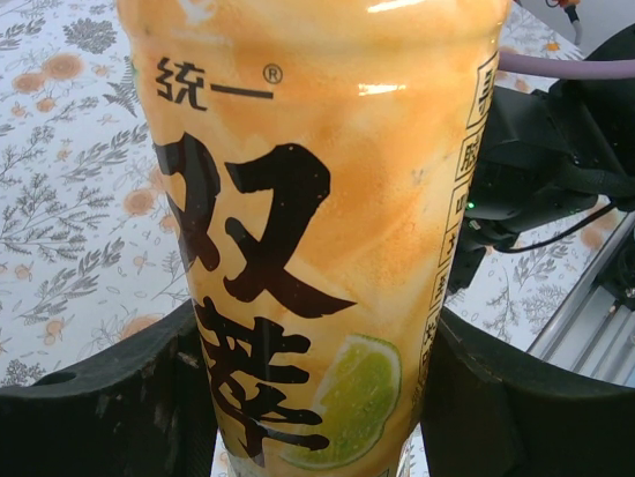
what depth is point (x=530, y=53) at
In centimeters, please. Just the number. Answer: 66.8
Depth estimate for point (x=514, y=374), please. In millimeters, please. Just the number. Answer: 80
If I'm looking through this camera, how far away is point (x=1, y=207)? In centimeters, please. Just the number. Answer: 42.6
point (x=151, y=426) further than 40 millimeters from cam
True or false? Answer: True
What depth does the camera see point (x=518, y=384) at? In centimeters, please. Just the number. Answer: 7.4
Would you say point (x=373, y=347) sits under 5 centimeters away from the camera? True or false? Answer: False
